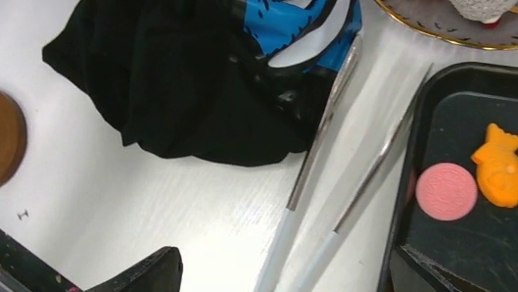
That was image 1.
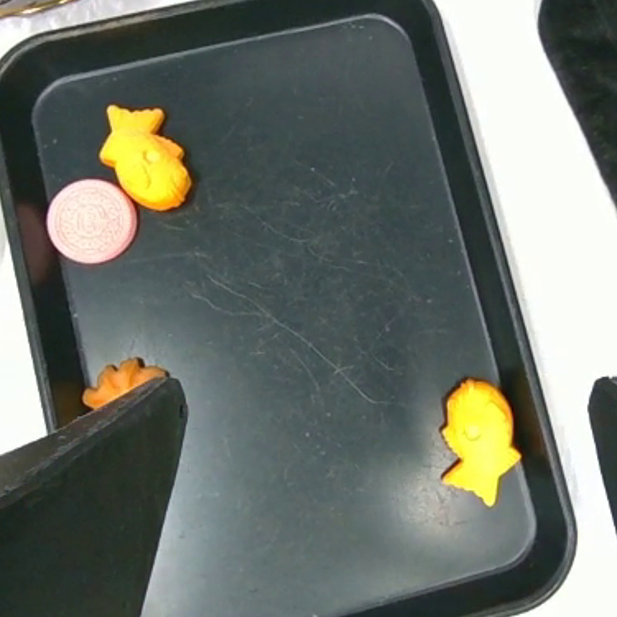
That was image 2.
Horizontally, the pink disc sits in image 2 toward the left.
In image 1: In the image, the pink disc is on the right.
